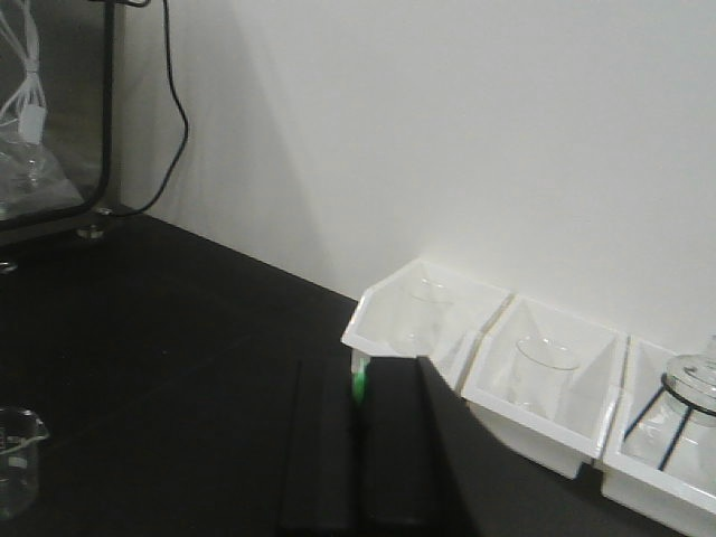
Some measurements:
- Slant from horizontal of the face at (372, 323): 83 deg
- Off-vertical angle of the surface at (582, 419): 14 deg
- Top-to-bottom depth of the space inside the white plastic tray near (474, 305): 0.102 m
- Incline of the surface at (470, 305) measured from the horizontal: 65 deg
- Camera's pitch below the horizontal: 22 deg
